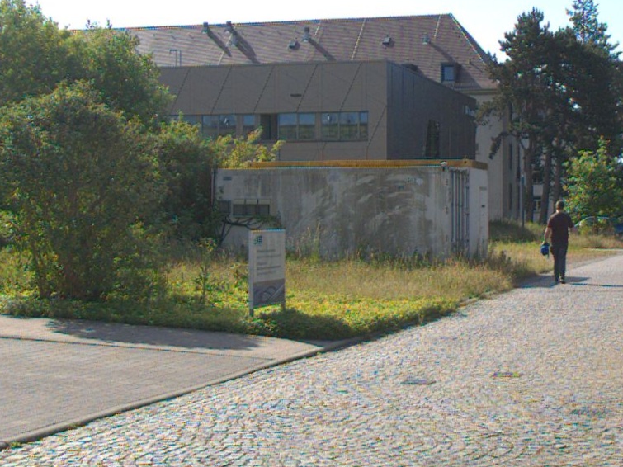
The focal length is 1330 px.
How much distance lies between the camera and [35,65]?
1325 inches

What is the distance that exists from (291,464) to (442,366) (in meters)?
5.64

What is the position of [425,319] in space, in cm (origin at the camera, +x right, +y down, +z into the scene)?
(174, 126, 2039)

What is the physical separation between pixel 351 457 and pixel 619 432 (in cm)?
206

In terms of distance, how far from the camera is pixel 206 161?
3407 cm

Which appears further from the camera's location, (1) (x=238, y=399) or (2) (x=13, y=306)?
(2) (x=13, y=306)

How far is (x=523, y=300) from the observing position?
941 inches

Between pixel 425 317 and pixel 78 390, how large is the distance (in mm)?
9917

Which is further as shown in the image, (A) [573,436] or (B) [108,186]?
(B) [108,186]

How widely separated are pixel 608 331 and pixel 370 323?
125 inches

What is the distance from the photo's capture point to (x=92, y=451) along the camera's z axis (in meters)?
8.59

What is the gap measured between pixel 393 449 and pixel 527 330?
973 cm

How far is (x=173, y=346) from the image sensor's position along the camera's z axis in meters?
15.0

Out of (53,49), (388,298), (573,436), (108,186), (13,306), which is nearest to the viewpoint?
(573,436)

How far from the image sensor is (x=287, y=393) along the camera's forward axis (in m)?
11.3

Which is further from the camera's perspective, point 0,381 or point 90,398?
point 0,381

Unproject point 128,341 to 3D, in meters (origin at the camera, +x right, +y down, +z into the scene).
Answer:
(-2.08, 1.17, 15.22)

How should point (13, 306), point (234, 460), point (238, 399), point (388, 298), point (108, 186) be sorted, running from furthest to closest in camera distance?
1. point (388, 298)
2. point (108, 186)
3. point (13, 306)
4. point (238, 399)
5. point (234, 460)

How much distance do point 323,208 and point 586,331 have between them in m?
15.4

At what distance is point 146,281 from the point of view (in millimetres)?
22606

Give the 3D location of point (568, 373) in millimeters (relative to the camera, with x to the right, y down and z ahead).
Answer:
(2497, 1292, 12892)

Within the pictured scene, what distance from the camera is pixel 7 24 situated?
34.5 metres

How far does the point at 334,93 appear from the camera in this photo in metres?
78.7
